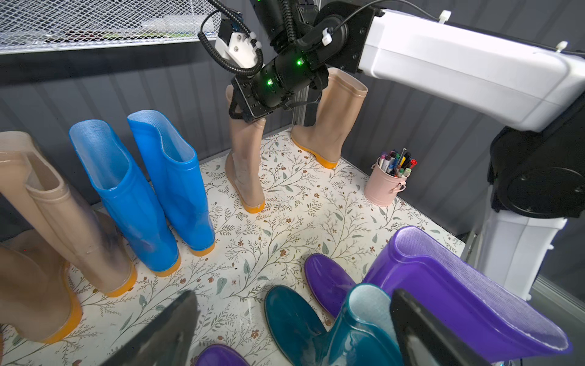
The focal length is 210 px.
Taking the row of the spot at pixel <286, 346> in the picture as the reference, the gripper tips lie above it.
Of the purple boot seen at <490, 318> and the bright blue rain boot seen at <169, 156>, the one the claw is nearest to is the purple boot.
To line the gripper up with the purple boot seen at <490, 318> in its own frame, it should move 0.186 m to the right and 0.105 m down.
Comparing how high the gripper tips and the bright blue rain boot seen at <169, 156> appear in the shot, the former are lower.
